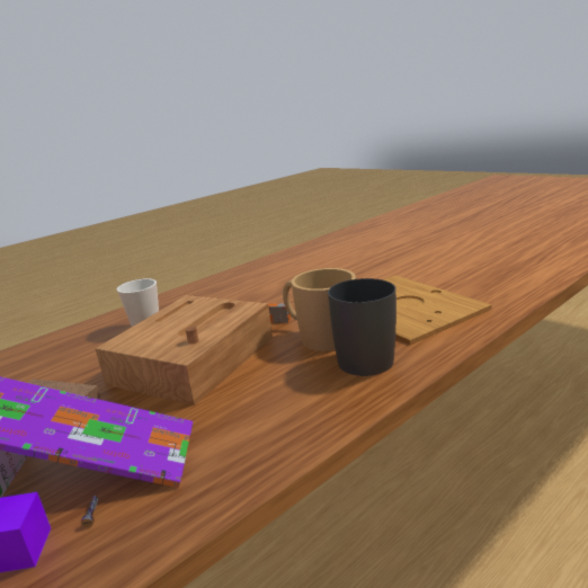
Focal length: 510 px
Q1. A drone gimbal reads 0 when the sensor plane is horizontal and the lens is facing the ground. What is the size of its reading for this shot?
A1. Roughly 69°.

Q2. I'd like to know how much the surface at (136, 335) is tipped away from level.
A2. Roughly 0°.

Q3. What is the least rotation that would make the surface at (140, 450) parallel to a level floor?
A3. Roughly 23°.

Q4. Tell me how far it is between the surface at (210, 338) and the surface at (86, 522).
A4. Roughly 11 inches.

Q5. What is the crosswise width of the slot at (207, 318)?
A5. Roughly 1 inch.

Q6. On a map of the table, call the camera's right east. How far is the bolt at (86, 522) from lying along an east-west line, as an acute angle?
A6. Roughly 83°.

